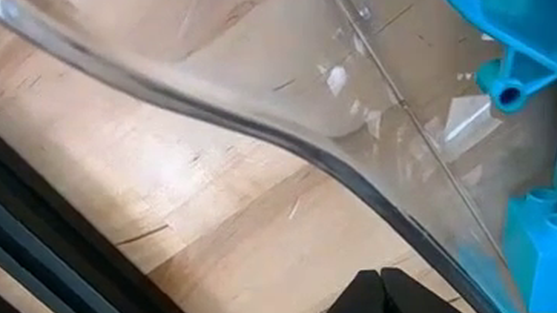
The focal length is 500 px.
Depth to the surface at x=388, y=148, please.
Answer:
14.1 cm.
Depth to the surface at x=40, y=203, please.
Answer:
16.8 cm.
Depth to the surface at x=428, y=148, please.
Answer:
13.9 cm.
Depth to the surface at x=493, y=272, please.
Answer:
14.9 cm.
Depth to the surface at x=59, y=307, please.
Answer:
17.9 cm.
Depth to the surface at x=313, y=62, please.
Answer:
13.6 cm.
